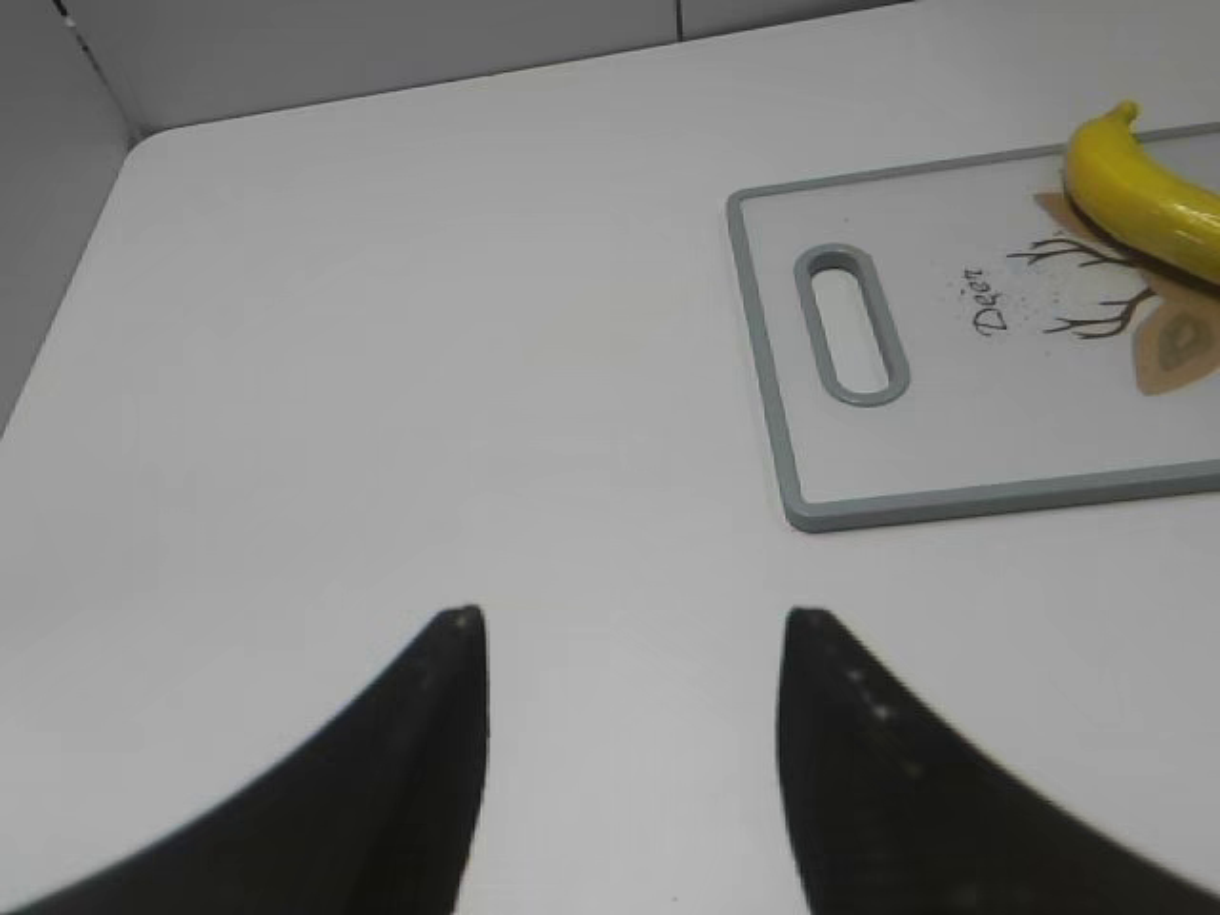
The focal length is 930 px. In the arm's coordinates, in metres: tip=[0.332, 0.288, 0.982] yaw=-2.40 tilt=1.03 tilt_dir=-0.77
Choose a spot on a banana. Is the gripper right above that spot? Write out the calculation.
Banana: pixel (1150, 208)
Where the gripper would land: below the picture
Gap right in the picture ≈ 0.222 m
Gap up in the picture ≈ 0.297 m
Picture right, in the arm's axes = (cos(yaw), sin(yaw)) = (cos(-2.40), sin(-2.40)) = (-0.737, -0.675)
Picture up, in the arm's axes = (-sin(yaw), cos(yaw)) = (0.675, -0.737)
Move = gap right × picture right + gap up × picture up = 0.222 × (-0.737, -0.675) + 0.297 × (0.675, -0.737) = (0.037, -0.369) m
Target = tip + move = (0.332, 0.288) + (0.037, -0.369) = (0.369, -0.081) m
Distance to move = √(0.037² + (-0.369)²) = 0.371 m
Lined up (within 0.02 m)? 0.371 ≥ 0.02, so no
